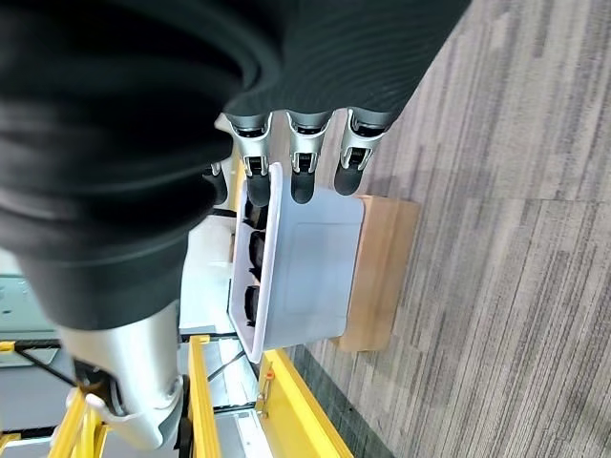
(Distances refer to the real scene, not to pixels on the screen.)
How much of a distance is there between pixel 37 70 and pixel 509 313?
0.71 m

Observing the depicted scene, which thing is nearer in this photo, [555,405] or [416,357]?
[555,405]

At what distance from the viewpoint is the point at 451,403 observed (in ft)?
2.27

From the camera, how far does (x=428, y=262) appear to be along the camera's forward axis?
0.77 m

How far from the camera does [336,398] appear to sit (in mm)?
1185

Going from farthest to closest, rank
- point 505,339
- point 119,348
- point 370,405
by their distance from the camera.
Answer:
point 370,405 → point 505,339 → point 119,348

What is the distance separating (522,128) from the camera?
558mm

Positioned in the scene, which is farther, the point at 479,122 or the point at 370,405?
the point at 370,405

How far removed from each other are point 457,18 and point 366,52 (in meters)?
0.02

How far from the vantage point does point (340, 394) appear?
45.72 inches

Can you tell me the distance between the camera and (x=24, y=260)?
0.177 ft

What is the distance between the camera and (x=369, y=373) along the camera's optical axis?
0.99 meters

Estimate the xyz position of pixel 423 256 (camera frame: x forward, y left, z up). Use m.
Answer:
(0.780, -0.342, -0.033)

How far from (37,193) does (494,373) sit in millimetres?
751

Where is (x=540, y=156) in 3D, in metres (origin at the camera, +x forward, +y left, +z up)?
(0.528, -0.438, 0.154)

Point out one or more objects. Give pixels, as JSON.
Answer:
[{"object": "box", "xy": [311, 277]}]

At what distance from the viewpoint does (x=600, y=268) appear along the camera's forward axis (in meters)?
0.45

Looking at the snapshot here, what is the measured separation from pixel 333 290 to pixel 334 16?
0.72 metres
